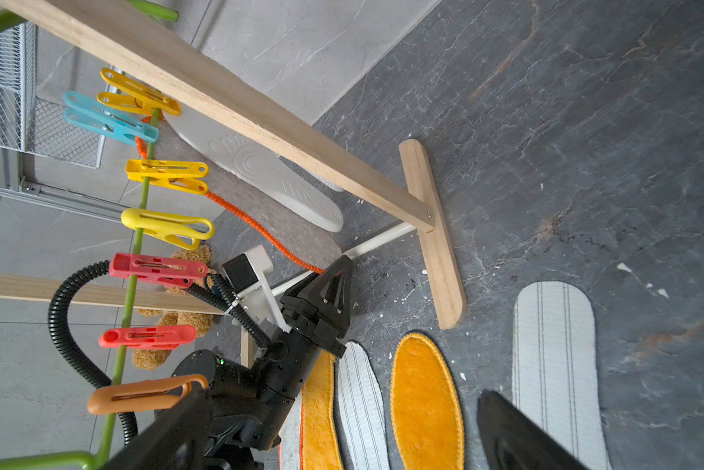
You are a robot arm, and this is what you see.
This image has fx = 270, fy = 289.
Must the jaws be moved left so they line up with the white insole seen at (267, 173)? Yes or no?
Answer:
yes
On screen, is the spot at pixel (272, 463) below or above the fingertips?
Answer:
below
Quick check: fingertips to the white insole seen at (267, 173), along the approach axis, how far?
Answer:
0.23 metres
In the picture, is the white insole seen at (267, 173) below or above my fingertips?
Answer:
above
